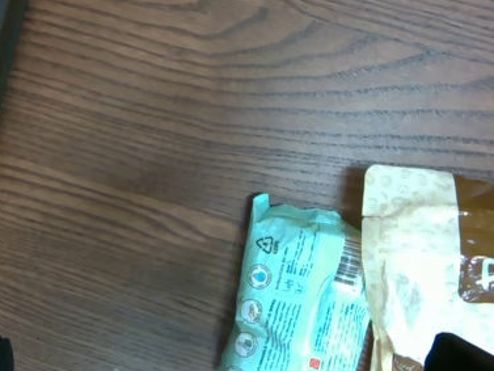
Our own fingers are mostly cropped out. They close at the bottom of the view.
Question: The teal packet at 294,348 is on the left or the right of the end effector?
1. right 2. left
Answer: 1

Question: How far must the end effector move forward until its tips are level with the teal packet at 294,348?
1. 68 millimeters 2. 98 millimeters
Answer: 2

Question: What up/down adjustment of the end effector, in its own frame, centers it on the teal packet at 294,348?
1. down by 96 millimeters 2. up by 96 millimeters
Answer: 1

